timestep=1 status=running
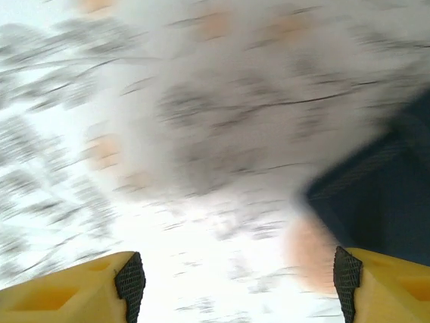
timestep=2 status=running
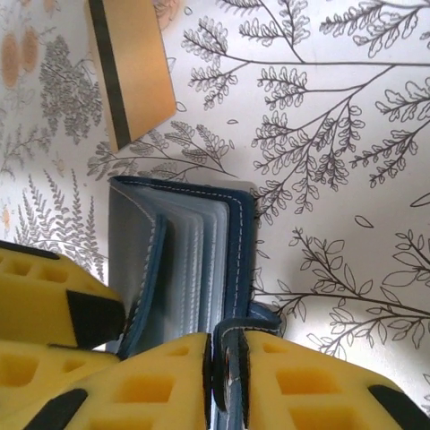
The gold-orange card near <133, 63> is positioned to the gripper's left.
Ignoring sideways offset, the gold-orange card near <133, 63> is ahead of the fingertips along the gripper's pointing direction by 11.0cm.
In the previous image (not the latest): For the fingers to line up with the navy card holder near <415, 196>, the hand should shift 6.9cm to the right.
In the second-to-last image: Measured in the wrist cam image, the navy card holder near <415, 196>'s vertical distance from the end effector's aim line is 0.7cm up.
